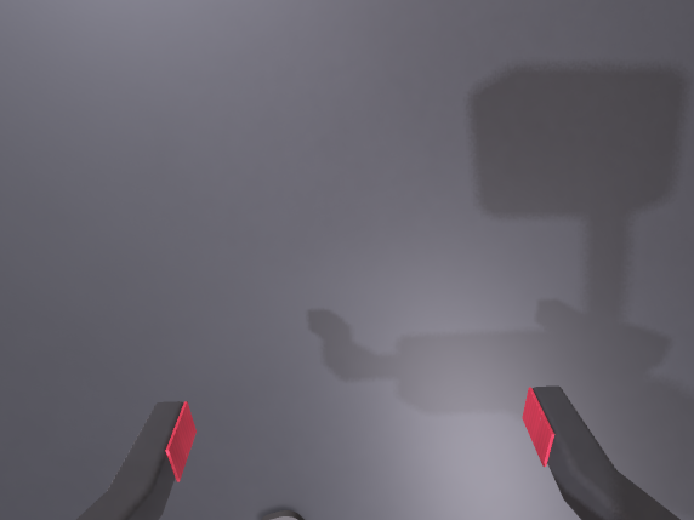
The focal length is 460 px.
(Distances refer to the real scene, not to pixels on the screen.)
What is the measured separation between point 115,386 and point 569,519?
0.274 metres

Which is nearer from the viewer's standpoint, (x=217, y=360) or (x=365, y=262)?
(x=365, y=262)

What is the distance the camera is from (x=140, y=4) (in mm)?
132

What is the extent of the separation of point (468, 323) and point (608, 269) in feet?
0.193

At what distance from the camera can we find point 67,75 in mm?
141

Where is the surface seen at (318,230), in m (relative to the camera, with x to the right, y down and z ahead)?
(-0.011, -0.011, 0.171)

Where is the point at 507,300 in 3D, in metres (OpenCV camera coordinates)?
(0.067, 0.017, 0.190)

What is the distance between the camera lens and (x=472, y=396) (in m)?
0.221

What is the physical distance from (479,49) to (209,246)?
11.4cm

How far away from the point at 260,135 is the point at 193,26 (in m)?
0.036

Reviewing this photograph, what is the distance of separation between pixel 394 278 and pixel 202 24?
109mm

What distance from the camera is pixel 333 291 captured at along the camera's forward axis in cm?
18.6

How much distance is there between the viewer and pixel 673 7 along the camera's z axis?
5.29 inches

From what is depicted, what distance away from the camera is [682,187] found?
0.540 feet

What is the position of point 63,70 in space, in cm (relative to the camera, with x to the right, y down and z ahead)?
(-8.6, -5.7, 14.1)

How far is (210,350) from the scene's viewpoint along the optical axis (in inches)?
7.94

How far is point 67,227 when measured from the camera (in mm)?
168

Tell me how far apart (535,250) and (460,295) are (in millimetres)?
34

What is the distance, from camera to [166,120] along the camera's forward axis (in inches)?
5.86
